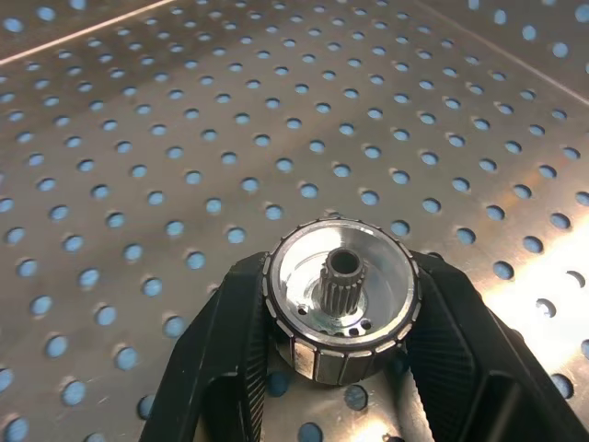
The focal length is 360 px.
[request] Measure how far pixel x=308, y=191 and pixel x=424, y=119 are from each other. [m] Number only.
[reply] 0.069
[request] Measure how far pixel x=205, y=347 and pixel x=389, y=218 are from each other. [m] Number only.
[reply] 0.092
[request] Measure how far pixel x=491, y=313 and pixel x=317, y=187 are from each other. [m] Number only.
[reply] 0.086
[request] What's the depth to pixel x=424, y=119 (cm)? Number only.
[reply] 16.6
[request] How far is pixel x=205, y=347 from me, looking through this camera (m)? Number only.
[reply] 0.063
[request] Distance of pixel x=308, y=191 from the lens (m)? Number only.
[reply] 0.142
